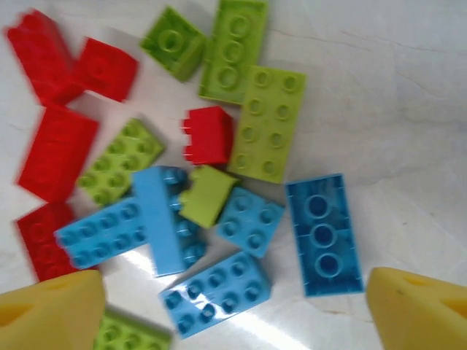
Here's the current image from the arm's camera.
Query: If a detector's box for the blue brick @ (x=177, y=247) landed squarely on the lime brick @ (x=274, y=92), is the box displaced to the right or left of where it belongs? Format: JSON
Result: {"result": "right"}
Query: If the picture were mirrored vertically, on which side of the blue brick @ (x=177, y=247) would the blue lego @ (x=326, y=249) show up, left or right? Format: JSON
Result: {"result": "right"}
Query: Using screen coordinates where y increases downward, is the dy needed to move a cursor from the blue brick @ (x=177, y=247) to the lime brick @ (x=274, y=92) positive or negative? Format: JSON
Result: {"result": "negative"}
